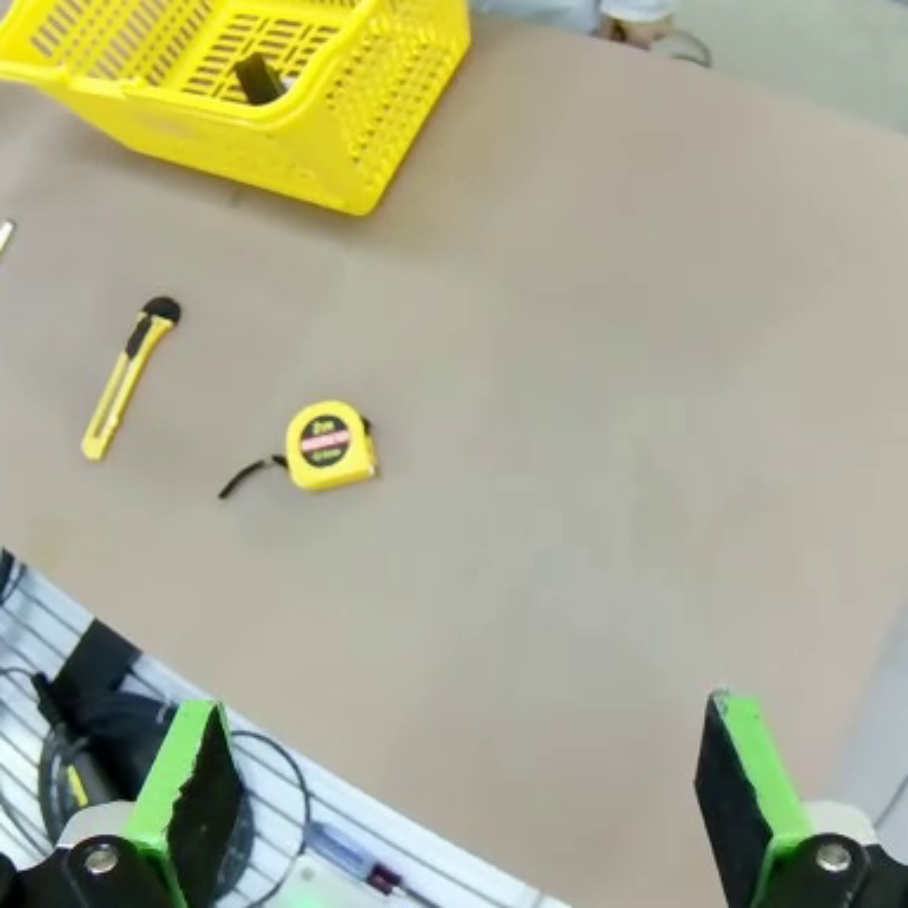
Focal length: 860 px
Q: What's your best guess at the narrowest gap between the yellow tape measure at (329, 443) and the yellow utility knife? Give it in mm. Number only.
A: 117
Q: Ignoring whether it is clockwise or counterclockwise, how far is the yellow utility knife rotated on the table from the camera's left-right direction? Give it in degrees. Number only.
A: 62
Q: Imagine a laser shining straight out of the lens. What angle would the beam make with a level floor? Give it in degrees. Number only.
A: 69
